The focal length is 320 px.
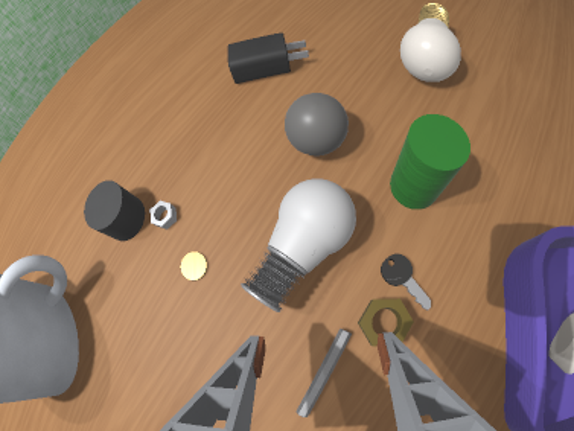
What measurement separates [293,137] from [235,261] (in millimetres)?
82

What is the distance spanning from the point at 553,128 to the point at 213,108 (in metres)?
0.279

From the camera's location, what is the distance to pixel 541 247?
0.438 feet

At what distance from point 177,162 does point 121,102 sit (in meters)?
0.102

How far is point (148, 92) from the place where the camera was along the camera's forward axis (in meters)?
0.251

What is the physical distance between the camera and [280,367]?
0.168 m

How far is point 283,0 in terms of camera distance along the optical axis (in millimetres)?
270

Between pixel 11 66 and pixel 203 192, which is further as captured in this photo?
pixel 11 66

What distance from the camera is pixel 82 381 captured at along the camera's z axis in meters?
0.179

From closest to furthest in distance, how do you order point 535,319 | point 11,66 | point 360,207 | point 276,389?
1. point 535,319
2. point 276,389
3. point 360,207
4. point 11,66

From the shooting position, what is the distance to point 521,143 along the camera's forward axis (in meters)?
0.190

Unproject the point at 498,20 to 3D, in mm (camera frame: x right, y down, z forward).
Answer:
(215, -207, 235)

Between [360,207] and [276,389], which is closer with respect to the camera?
[276,389]

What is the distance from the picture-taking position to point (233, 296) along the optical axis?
18.5cm

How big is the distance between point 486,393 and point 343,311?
0.106 m

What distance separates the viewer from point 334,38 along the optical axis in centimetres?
24.2

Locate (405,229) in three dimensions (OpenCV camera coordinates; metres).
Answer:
(0.072, 0.008, 0.183)

